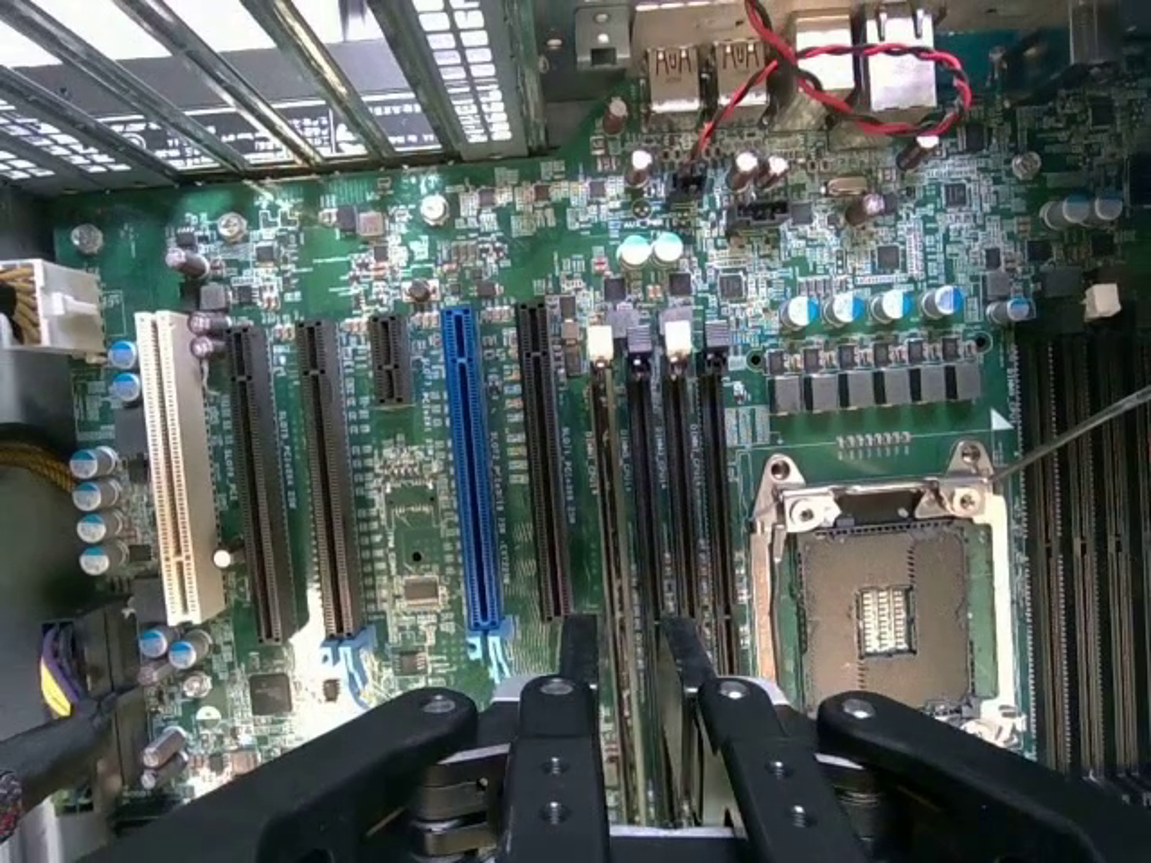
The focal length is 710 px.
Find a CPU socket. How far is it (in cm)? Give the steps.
Location: (882, 601)
Edge pixels: (752, 607), (1016, 592)
Size in the image = √((1016 − 752)² + (607 − 592)²) = 264 px
Real size ≈ 8.0 cm
Distance = focal length × real size / size in the image = 710 × 8.0 / 264 = 21.5 cm
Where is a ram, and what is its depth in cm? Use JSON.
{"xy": [612, 524], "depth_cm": 20.7}
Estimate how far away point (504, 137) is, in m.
0.19
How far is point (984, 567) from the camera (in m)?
0.21
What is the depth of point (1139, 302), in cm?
20.0
